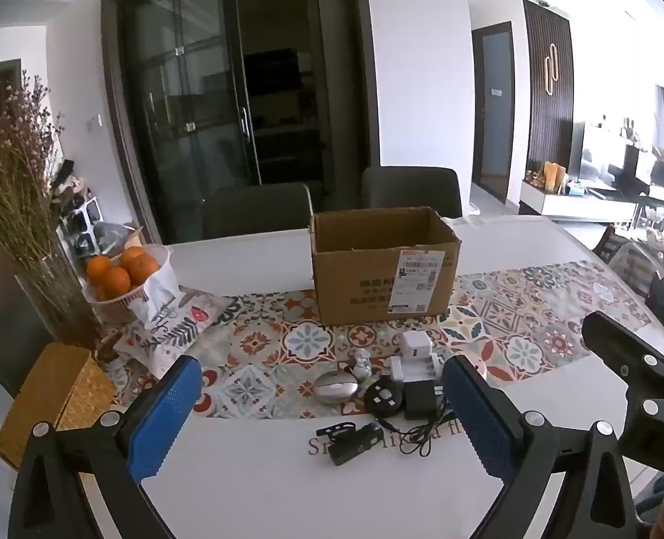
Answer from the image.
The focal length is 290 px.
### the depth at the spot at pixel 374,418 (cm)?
35.6 cm

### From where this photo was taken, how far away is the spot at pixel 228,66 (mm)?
1283 mm

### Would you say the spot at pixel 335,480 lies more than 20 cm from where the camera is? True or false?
True

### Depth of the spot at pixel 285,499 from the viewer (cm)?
26.3 cm

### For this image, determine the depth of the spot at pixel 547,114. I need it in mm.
2000 mm

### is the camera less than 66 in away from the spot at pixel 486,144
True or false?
False

